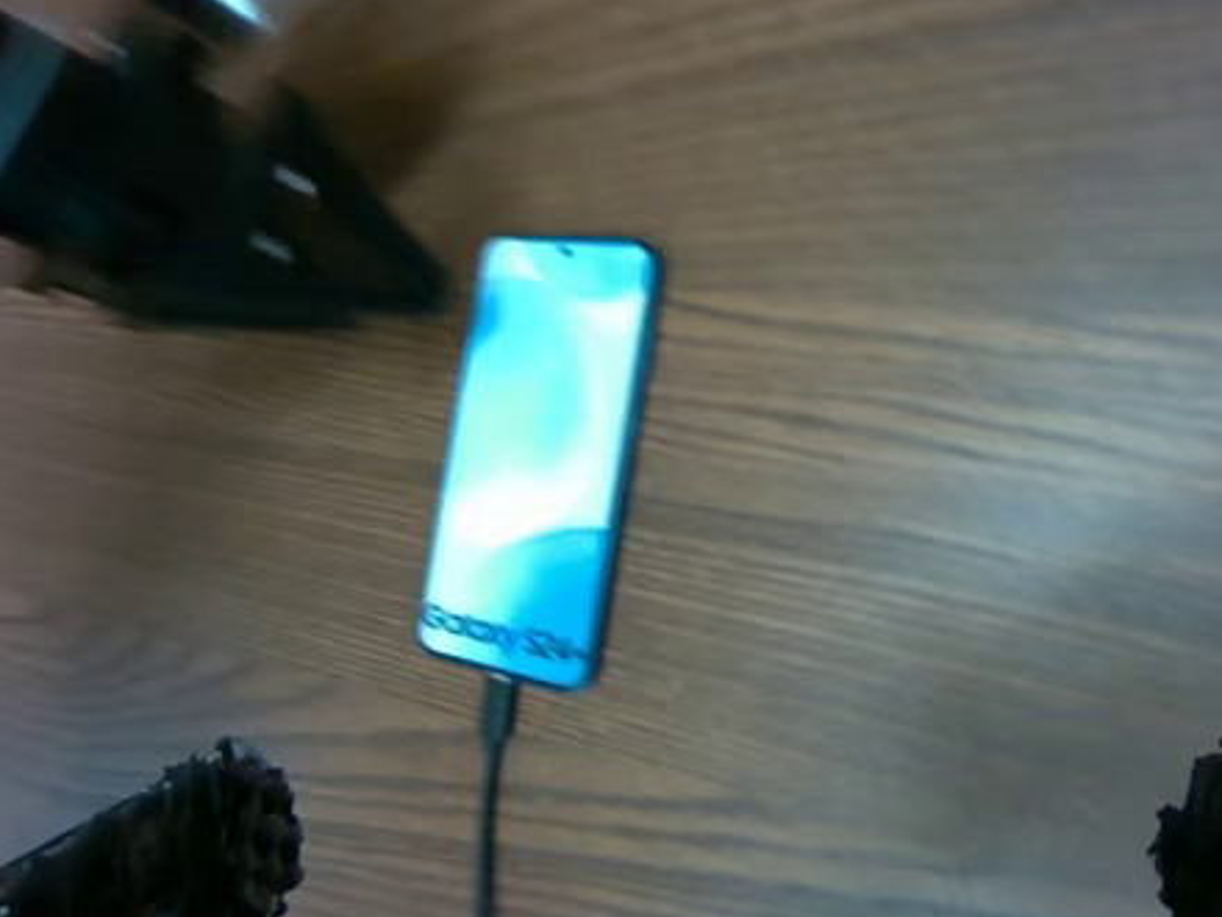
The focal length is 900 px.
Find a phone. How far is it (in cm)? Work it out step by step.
Location: (554, 362)
Opposite edges: (504, 673), (575, 240)
Size in the image = √((575 - 504)² + (673 - 240)²) = 439 px
True size ≈ 15.6 cm
Distance = focal length · true size / size in the image = 900 · 15.6 / 439 = 32.0 cm
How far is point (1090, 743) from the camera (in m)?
0.257
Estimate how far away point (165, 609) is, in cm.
39.1
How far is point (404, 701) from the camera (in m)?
0.342
